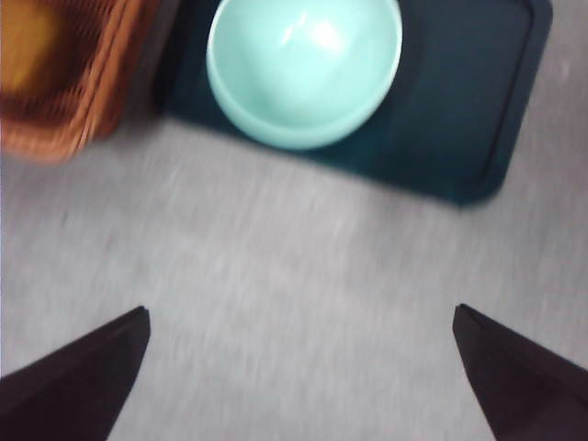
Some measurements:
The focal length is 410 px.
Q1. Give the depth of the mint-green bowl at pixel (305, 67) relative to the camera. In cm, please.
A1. Maybe 30.7 cm.

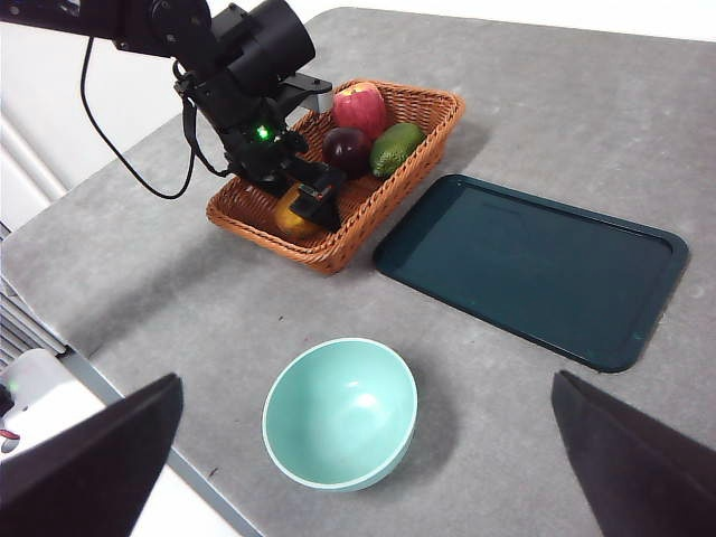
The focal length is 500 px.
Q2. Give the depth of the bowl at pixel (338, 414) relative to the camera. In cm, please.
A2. Maybe 42.3 cm.

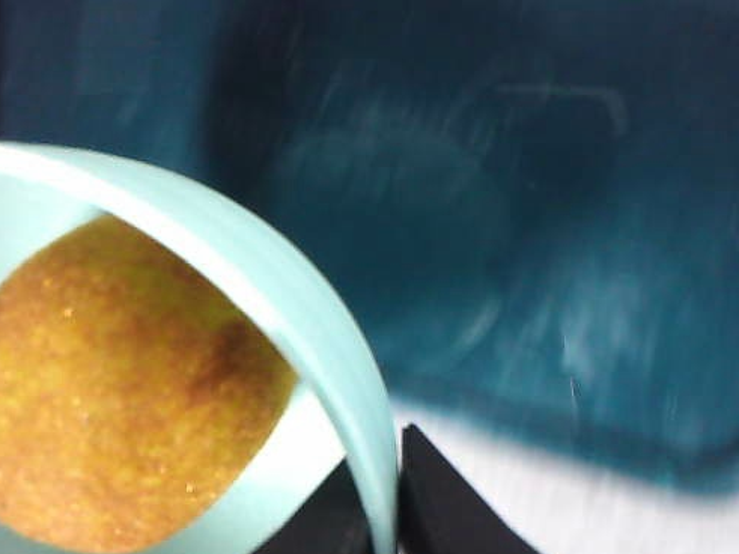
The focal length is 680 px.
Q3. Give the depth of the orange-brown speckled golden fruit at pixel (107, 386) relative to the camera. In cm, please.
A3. Maybe 11.1 cm.

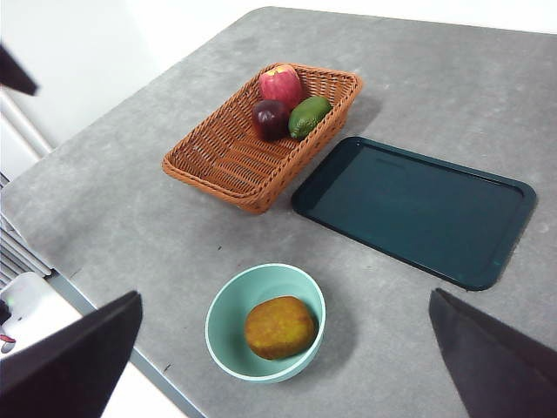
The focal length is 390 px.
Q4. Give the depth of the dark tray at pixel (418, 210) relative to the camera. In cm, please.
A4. Maybe 48.4 cm.

